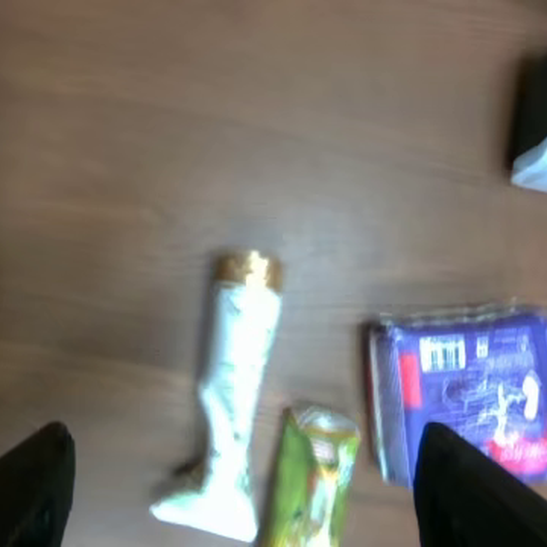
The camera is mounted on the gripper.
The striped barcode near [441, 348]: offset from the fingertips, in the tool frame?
5.8in right, then 5.2in down, then 8.9in forward.
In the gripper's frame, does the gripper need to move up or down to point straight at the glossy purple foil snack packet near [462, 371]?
Down.
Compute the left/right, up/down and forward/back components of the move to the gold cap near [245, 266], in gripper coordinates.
0.3in right, then 3.0in down, then 9.7in forward.
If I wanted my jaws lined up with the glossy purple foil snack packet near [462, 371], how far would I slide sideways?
6.4in right.
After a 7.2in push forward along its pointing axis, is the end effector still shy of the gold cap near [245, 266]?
Yes.
